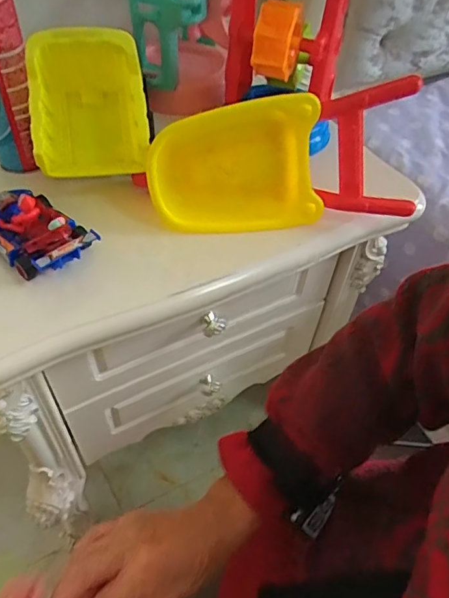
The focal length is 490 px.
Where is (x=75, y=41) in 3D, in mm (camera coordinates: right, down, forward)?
(-150, -258, 498)

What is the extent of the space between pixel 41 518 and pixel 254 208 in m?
0.522

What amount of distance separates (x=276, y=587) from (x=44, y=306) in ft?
1.049

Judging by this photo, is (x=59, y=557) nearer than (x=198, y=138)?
No

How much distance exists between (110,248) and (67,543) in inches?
24.03

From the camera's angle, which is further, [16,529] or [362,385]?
[16,529]

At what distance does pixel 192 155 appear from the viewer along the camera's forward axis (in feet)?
1.726

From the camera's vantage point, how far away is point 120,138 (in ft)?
1.830

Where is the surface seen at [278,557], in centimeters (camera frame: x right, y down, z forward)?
(4.5, 21.5, 40.1)

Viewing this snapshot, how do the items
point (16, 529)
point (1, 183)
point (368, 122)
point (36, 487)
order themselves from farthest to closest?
1. point (16, 529)
2. point (368, 122)
3. point (36, 487)
4. point (1, 183)

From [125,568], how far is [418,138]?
750 mm

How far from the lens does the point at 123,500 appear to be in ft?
2.966

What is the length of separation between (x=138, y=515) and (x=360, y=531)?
0.546ft

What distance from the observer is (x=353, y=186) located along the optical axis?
21.11 inches

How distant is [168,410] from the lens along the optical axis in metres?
0.747

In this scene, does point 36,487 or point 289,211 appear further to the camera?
point 36,487

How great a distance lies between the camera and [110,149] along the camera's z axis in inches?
22.23

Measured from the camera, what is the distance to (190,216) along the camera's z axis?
1.748 ft

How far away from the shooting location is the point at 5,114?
0.535 m

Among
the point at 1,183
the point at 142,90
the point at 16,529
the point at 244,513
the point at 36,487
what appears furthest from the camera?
the point at 16,529

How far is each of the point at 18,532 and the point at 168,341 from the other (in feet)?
1.834

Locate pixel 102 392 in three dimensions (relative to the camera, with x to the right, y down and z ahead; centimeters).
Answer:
(-15.6, 12.0, 61.8)

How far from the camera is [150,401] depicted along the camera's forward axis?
700mm
